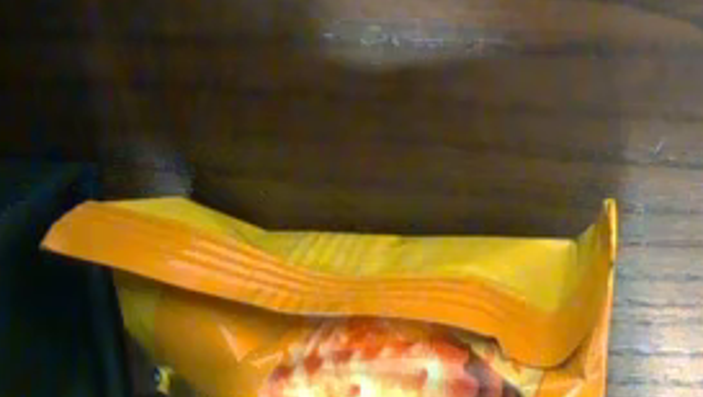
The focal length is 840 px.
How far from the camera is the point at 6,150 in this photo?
11.0 cm

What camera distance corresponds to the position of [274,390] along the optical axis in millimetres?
85

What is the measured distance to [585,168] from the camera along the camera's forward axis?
0.324 ft

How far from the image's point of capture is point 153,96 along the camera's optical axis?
0.10 metres

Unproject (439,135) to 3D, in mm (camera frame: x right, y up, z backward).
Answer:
(11, 8, -100)

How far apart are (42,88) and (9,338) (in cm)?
3.1

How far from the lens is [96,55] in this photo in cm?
10.3

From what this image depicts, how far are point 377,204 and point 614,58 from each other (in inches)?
1.33

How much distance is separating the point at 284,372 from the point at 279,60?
0.04 m

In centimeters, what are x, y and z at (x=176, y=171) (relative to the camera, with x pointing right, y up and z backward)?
(-2.2, 0.4, -10.7)

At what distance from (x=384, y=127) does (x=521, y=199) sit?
0.062 feet

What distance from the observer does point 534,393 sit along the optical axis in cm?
7.8

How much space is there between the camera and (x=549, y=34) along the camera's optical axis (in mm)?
93

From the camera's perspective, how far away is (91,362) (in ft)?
0.37

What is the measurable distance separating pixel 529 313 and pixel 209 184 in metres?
0.04

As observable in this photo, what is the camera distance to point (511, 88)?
0.10 meters

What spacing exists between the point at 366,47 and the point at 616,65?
29mm

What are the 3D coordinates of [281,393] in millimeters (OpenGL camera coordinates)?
(-7, -19, -84)
